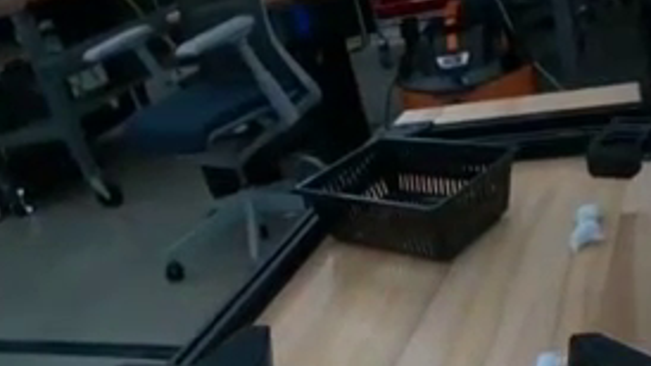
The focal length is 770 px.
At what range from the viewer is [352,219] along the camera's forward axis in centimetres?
63.0

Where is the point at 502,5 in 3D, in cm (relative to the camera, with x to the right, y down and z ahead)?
(63.0, -62.4, 272.7)

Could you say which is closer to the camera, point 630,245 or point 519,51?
point 630,245

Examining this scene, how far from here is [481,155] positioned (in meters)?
0.624

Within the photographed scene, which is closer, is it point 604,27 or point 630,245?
point 630,245

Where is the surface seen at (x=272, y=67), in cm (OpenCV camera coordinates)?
(-16.1, -35.7, 246.8)

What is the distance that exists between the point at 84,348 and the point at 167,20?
1.232 metres

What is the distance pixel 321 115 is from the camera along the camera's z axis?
121.03 inches

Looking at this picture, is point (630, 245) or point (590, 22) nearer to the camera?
point (630, 245)

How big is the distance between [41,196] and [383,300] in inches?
149.40

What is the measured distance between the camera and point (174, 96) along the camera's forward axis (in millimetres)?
2710

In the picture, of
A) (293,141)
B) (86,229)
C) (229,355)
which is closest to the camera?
(229,355)

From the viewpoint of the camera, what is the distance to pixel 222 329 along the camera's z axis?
0.542m

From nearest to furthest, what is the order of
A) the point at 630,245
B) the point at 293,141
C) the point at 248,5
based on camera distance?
the point at 630,245 → the point at 248,5 → the point at 293,141

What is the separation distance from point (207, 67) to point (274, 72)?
0.736ft

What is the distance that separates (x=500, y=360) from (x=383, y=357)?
3.01 inches

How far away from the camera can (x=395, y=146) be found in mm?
692

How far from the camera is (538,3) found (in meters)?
3.121

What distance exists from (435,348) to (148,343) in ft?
6.554

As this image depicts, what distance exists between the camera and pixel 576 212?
0.580m

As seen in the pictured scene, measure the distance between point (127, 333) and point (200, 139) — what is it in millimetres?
650

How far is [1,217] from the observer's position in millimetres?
3945

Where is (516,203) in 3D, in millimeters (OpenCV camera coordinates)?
(159, 17, 629)
